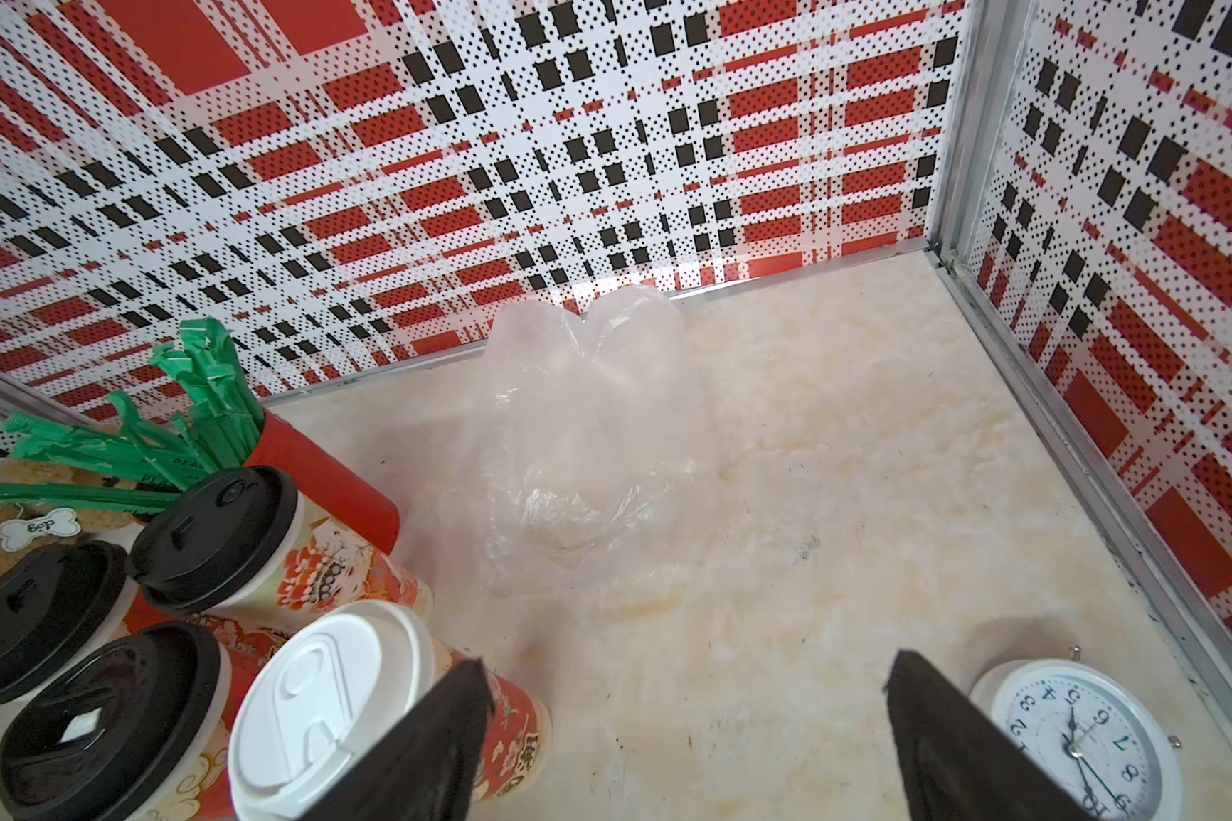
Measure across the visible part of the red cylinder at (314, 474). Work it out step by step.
Actual size: about 14.8 cm
Edges: (259, 439), (399, 528)
Size in pixels = sqrt((399 - 259)^2 + (528 - 439)^2) = 166 px
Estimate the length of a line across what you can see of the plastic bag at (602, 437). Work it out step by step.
Actual size: about 27.8 cm
Edges: (454, 458), (709, 423)
Size in pixels = sqrt((709 - 454)^2 + (458 - 423)^2) = 257 px
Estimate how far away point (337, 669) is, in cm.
21.1
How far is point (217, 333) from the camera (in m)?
0.36
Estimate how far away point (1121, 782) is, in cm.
24.2
